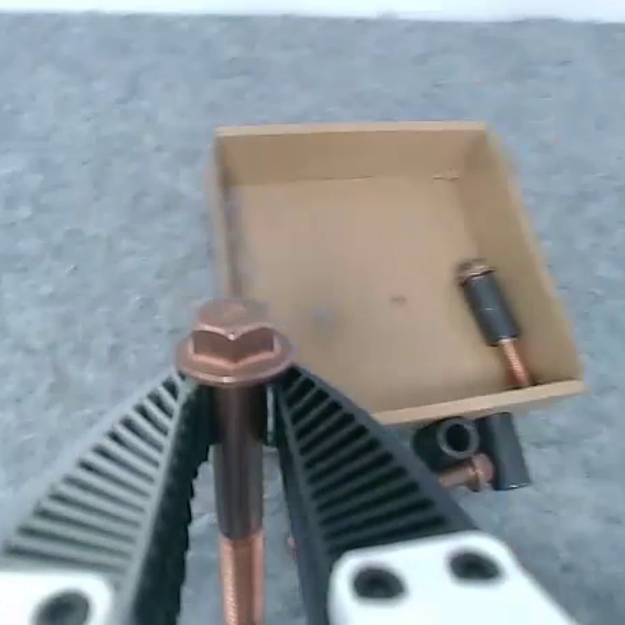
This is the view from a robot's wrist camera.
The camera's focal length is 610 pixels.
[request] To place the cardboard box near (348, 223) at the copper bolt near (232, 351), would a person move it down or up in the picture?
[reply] Down
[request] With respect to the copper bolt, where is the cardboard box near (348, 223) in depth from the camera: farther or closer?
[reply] Farther
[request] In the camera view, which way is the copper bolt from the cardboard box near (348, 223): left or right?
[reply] Left
